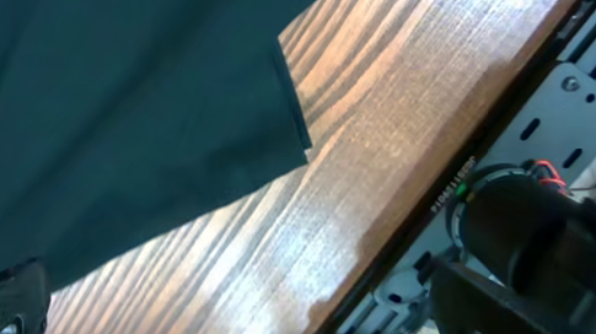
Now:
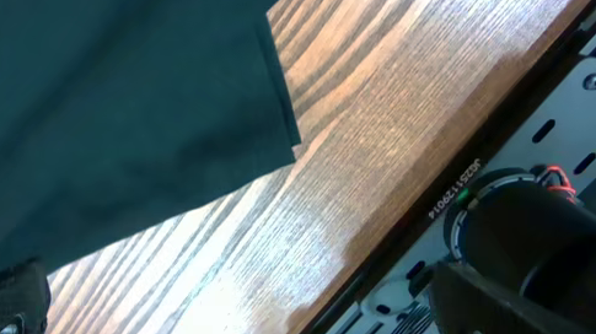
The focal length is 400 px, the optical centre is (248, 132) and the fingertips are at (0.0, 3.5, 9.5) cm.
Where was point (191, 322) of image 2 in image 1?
[220, 314]
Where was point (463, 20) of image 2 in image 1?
[451, 35]
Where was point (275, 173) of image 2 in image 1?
[291, 175]
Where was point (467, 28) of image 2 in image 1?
[455, 42]
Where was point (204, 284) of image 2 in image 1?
[232, 278]
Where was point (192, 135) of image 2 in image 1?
[217, 143]
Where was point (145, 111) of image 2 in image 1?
[177, 124]
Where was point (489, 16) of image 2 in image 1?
[474, 30]
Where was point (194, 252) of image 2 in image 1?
[222, 248]
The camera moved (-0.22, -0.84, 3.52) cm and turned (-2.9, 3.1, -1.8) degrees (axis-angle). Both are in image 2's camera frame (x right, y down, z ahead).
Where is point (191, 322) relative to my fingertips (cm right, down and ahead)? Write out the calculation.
Same point in image 1: (220, 314)
Lens distortion: small
Without the rotation = (220, 314) rotated by (2.9, -3.1, 1.8) degrees = (194, 290)
Shift in y = 290 − 322 = -32 px
Pixels from centre = 290 − 132 = 158 px
Depth = (focal length × move down − pixels from centre × move ahead) ÷ shift = (400 × (-0.84) − 158 × 3.52) ÷ (-32) = (-336 − 556.16) ÷ (-32) = -892.16 ÷ (-32) = 27.9 cm
Right of the camera = (x − centre x) × depth ÷ focal length = (191 − 248) × 27.9 ÷ 400 = -4.0 cm
Down from the camera = (y − centre y) × depth ÷ focal length = (322 − 132) × 27.9 ÷ 400 = 13.3 cm
Offset = (right, down, depth) − fingertips = (-4.0, 13.3, 27.9) − (0.0, 3.5, 9.5) = (-4.0, 9.8, 18.4) cm
If I closed now, would that point be between the fingertips? no
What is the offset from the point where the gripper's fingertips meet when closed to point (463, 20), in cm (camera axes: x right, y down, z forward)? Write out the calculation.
Same point in image 1: (451, 35)
Lens distortion: small
Without the rotation = (451, 35) rotated by (2.9, -3.1, 1.8) degrees = (430, 22)
Shift in x = 430 − 463 = -33 px
Pixels from centre = 430 − 248 = 182 px
Depth = (focal length × move right − pixels from centre × move ahead) ÷ shift = (400 × (-0.22) − 182 × 3.52) ÷ (-33) = (-88 − 640.64) ÷ (-33) = -728.64 ÷ (-33) = 22.1 cm
Right of the camera ≈ 12.0 cm
Down from the camera ≈ -6.3 cm
Offset = (right, down, depth) − fingertips = (12.0, -6.3, 22.1) − (0.0, 3.5, 9.5) = (12.0, -9.8, 12.6) cm
If I closed now, would that point be between the fingertips? no
